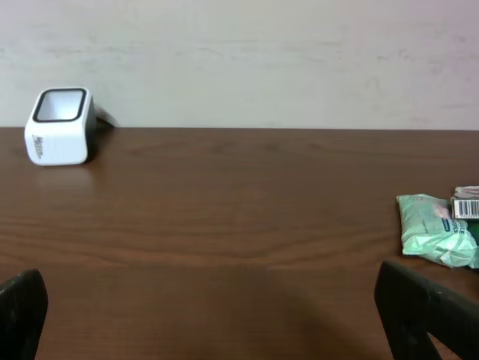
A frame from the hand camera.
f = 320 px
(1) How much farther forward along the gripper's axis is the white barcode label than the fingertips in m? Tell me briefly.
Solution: Looks like 0.214 meters.
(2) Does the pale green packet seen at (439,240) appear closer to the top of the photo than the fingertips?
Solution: Yes.
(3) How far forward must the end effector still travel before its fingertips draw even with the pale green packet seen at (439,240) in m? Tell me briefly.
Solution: Approximately 0.190 meters.
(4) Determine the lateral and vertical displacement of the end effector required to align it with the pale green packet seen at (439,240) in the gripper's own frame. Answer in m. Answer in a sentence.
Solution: The gripper should go 0.228 meters right and 0.114 meters down.
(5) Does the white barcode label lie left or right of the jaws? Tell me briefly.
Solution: From what I can see, right.
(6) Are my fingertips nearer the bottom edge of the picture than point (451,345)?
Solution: No.
